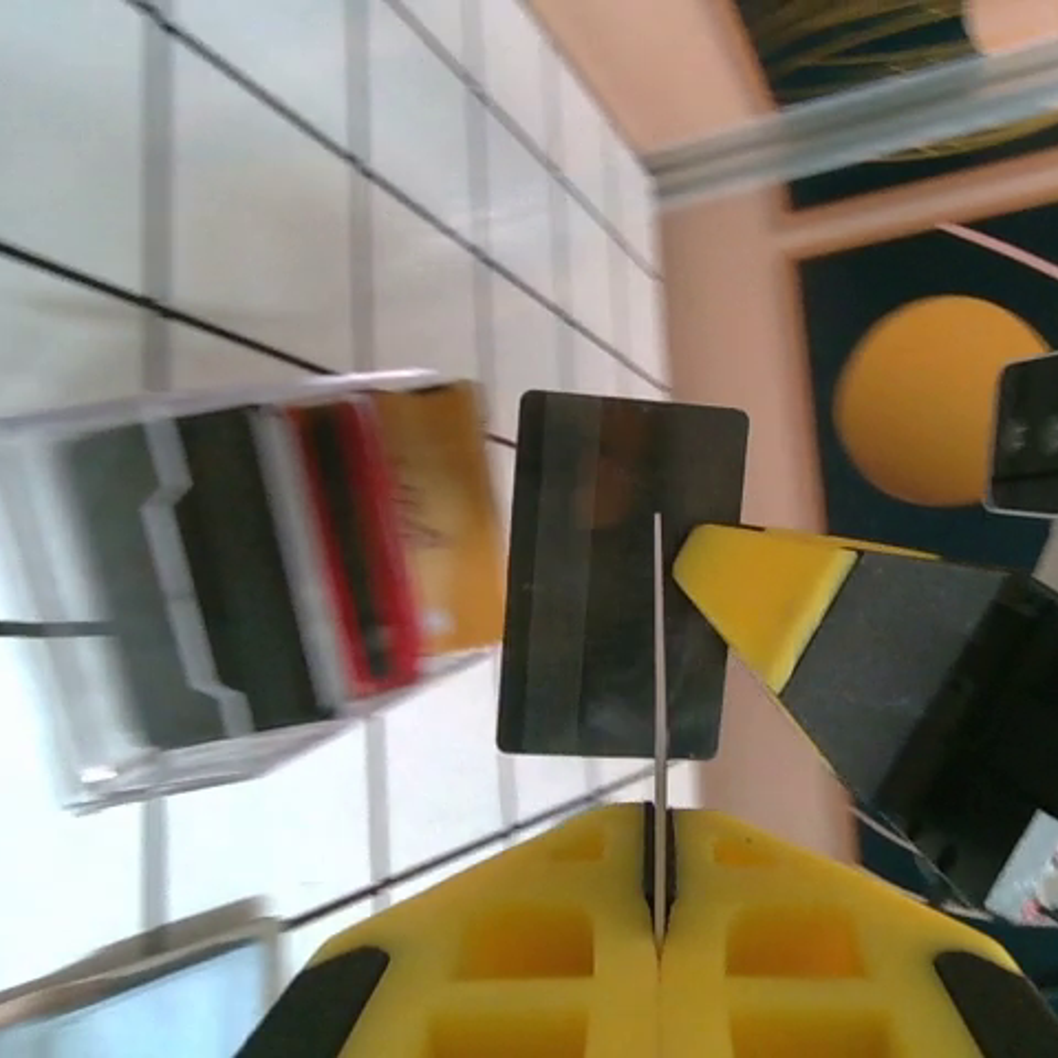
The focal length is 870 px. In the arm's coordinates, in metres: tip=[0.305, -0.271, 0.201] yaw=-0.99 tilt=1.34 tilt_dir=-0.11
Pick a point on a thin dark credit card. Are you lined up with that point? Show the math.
Thin dark credit card: pixel (605, 463)
Where the gripper would land if lowered vertically: left of the picture
Error right in the picture ≈ 0.071 m
Error up in the picture ≈ 0.087 m
Picture right, in the arm's axes = (cos(yaw), sin(yaw)) = (cos(-0.99), sin(-0.99)) = (0.549, -0.836)
Picture up, in the arm's axes = (-sin(yaw), cos(yaw)) = (0.836, 0.549)
Move = error right × picture right + error up × picture up = 0.071 × (0.549, -0.836) + 0.087 × (0.836, 0.549) = (0.112, -0.012) m
New position = tip + move = (0.305, -0.271) + (0.112, -0.012) = (0.417, -0.283) m
Distance to move = √(0.112² + (-0.012)²) = 0.113 m
Lined up (within 0.02 m)? 0.113 ≥ 0.02, so no
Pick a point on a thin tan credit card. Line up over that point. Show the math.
Thin tan credit card: pixel (428, 428)
Where the gripper would land if lowered vertically: left of the picture
Error right in the picture ≈ 0.116 m
Error up in the picture ≈ 0.137 m
Picture right, in the arm's axes = (cos(yaw), sin(yaw)) = (cos(-0.99), sin(-0.99)) = (0.549, -0.836)
Picture up, in the arm's axes = (-sin(yaw), cos(yaw)) = (0.836, 0.549)
Move = error right × picture right + error up × picture up = 0.116 × (0.549, -0.836) + 0.137 × (0.836, 0.549) = (0.178, -0.022) m
New position = tip + move = (0.305, -0.271) + (0.178, -0.022) = (0.483, -0.293) m
Distance to move = √(0.178² + (-0.022)²) = 0.179 m
Already lined up (within 0.02 m)? 0.179 ≥ 0.02, so no
